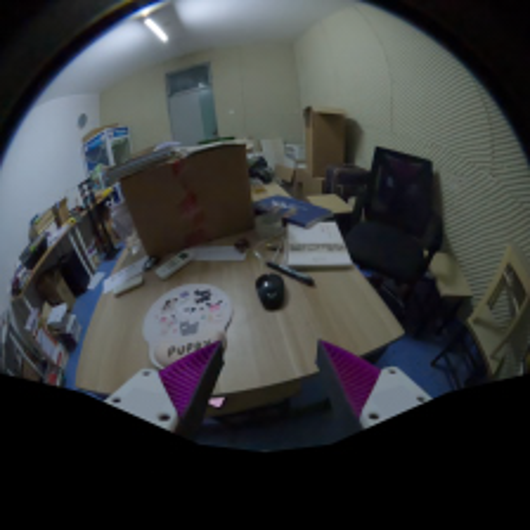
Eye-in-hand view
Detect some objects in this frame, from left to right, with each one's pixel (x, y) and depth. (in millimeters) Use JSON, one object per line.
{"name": "white remote control", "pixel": [133, 282], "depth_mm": 559}
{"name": "black computer mouse", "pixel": [152, 261], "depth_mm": 639}
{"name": "white remote control", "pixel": [169, 268], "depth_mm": 587}
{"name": "brown cardboard box", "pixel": [176, 204], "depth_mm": 600}
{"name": "white puppy mouse pad", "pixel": [188, 318], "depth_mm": 445}
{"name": "black computer mouse", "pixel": [270, 287], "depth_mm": 455}
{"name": "brown cardboard box", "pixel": [285, 173], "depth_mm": 2945}
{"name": "blue book", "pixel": [294, 211], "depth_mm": 781}
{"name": "black pen", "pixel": [304, 278], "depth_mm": 502}
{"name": "brown cardboard box", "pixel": [306, 185], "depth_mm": 2461}
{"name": "white book", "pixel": [322, 244], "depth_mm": 602}
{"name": "brown cardboard box", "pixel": [325, 126], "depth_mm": 1755}
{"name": "black office chair", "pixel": [396, 233], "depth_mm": 1161}

